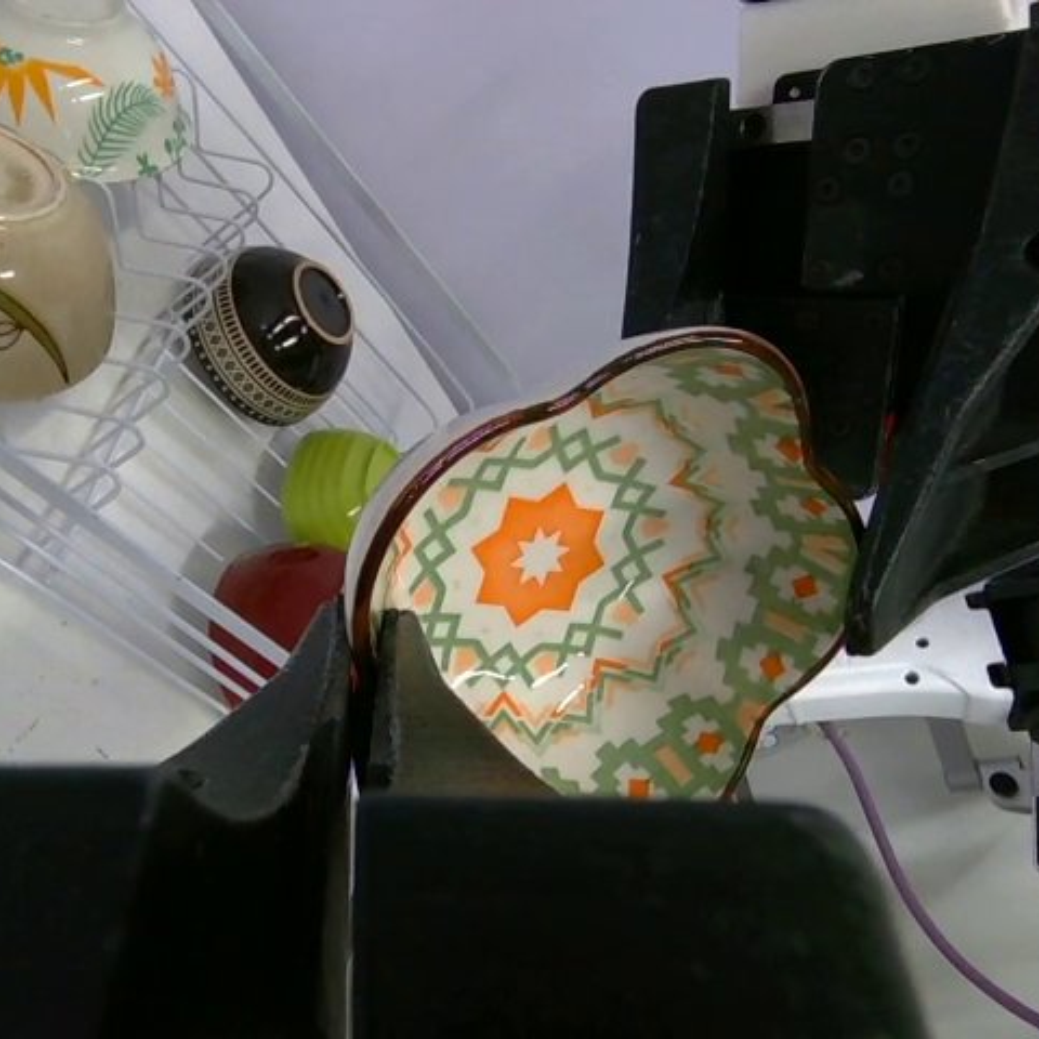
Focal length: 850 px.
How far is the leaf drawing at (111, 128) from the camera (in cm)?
40.0
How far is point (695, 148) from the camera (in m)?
0.196
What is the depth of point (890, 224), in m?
0.188
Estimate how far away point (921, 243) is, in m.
0.186
